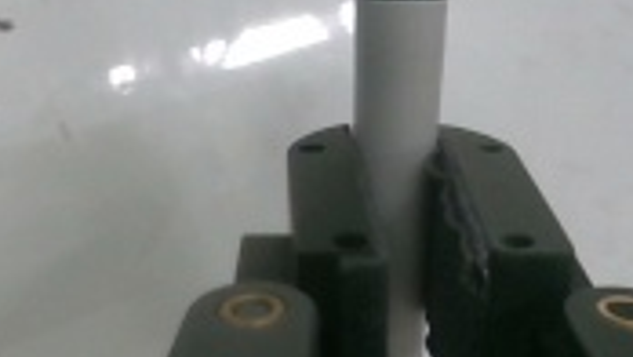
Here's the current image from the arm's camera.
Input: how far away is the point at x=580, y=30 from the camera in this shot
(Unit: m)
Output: approximately 0.175 meters
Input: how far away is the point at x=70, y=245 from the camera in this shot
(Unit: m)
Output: approximately 0.124 meters
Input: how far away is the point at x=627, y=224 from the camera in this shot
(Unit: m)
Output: approximately 0.176 meters
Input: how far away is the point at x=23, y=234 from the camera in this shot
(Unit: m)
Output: approximately 0.121 meters
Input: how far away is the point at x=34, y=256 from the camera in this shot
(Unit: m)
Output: approximately 0.122 meters
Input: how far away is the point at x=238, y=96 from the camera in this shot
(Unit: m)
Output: approximately 0.139 meters
